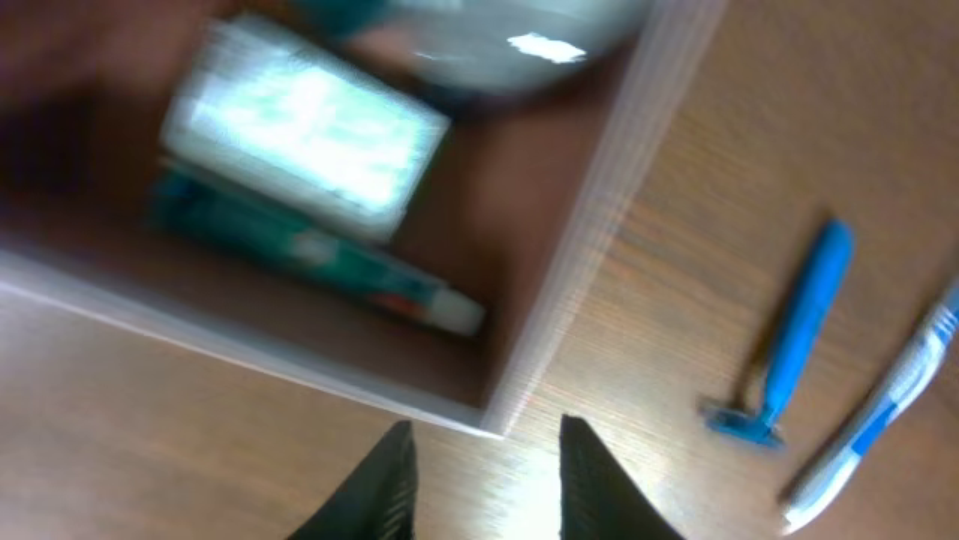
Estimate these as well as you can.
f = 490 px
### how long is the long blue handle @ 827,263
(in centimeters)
That's around 9.6 cm.

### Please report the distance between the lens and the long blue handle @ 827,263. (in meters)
Depth: 0.224 m.

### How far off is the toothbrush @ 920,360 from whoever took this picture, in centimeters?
Maybe 23.9 cm.

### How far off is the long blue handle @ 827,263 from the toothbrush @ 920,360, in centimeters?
About 7.7 cm apart.

